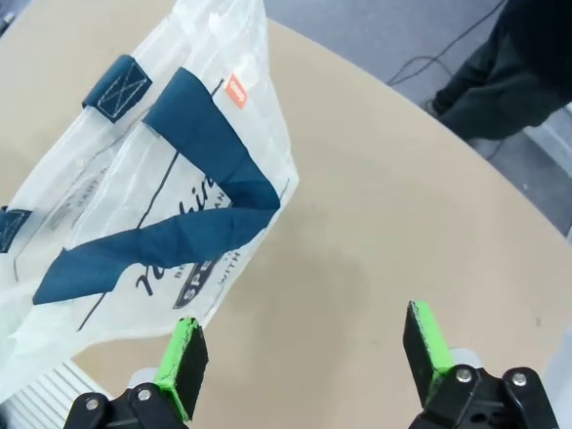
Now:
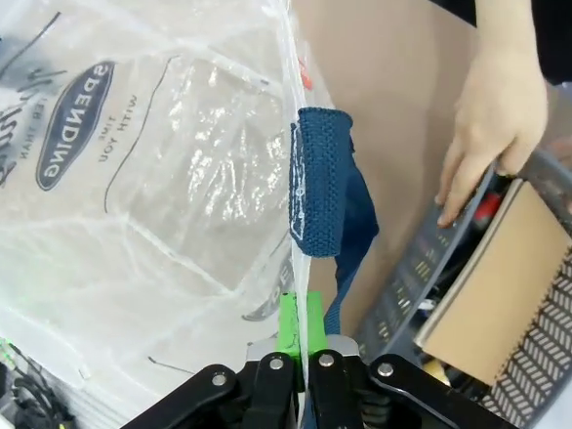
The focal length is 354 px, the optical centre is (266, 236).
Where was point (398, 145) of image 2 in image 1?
[356, 209]
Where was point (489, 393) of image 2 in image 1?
out of view
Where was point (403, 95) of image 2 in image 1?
[365, 169]
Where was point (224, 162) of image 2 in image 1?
hidden
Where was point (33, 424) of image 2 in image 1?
out of view
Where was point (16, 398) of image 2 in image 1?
out of view
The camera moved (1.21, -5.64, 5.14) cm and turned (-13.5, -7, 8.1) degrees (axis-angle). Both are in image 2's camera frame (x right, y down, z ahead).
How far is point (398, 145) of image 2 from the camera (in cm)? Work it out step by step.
Same point in image 1: (356, 209)
Lens distortion: too large to triangulate
Depth by eye ≈ 35.8 cm
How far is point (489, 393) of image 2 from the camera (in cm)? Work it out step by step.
Same point in image 1: out of view, so can't triangulate
Depth by eye ≈ 35.8 cm
